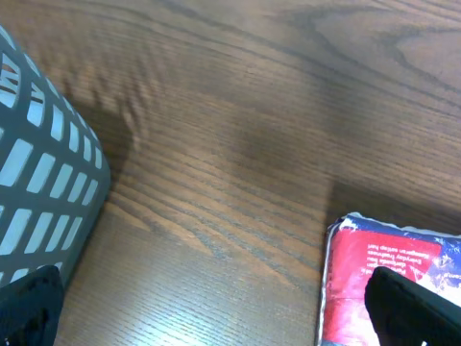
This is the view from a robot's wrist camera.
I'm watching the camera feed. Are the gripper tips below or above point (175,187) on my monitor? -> Below
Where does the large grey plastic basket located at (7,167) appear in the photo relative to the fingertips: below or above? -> Above
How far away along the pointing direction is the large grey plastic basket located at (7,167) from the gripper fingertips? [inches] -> About 2.6 in
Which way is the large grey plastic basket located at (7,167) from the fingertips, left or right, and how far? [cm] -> Left by 9.9 cm
